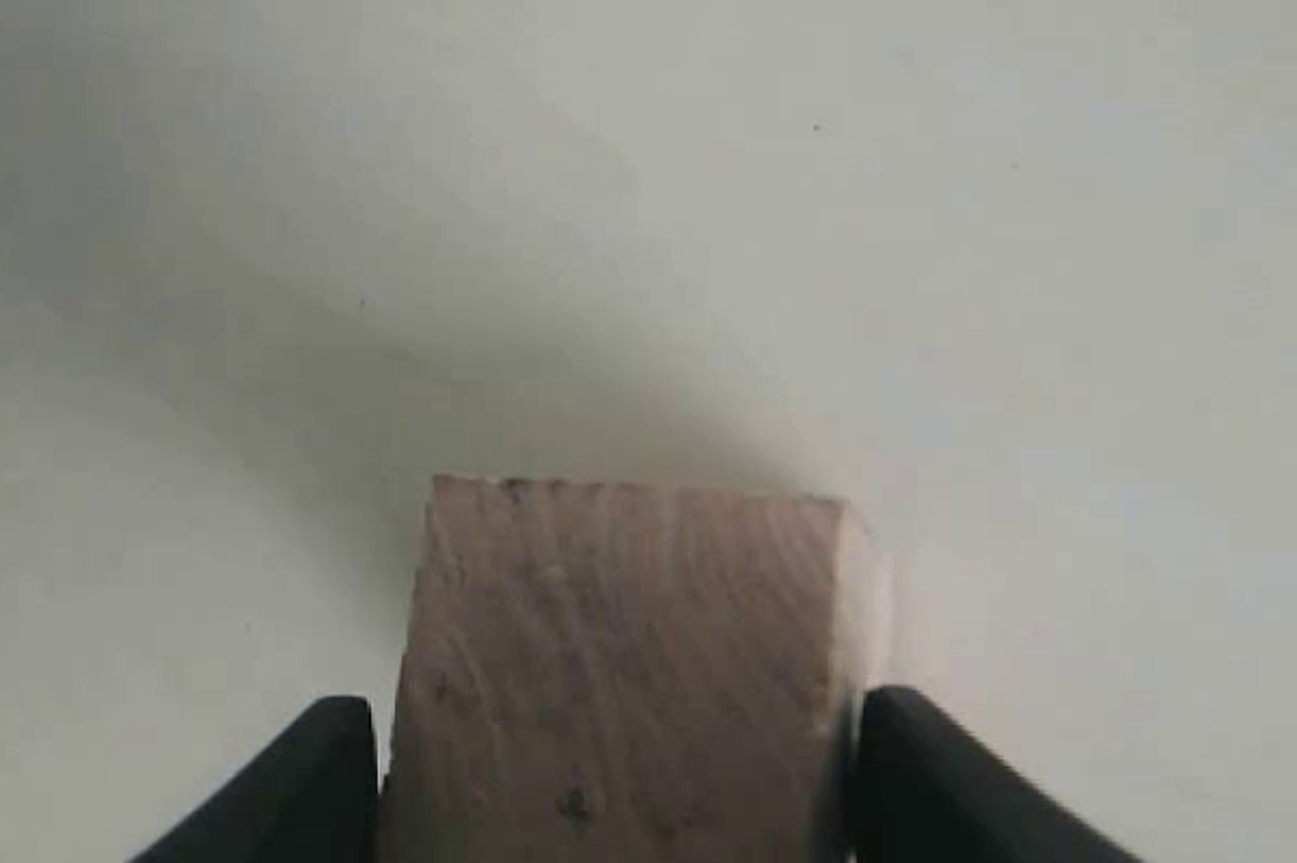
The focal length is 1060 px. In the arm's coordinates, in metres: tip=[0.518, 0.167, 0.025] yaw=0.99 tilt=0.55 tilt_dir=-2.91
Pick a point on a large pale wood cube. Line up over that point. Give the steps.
Large pale wood cube: pixel (637, 669)
Where the gripper would land: (615, 776)
Offset right in the image ≈ 0.005 m
Offset up in the image ≈ 0.014 m
Image right, in the arm's axes = (cos(yaw), sin(yaw)) = (cos(0.99), sin(0.99)) = (0.549, 0.836)
Image up, in the arm's axes = (-sin(yaw), cos(yaw)) = (-0.836, 0.549)
Move = offset right · image right + offset up · image up = 0.005 · (0.549, 0.836) + 0.014 · (-0.836, 0.549) = (-0.009, 0.012) m
New position = tip + move = (0.518, 0.167) + (-0.009, 0.012) = (0.509, 0.179) m
Length of the move = √((-0.009)² + 0.012²) = 0.015 m
Lined up to begin with (within 0.02 m)? 0.015 < 0.02, so yes
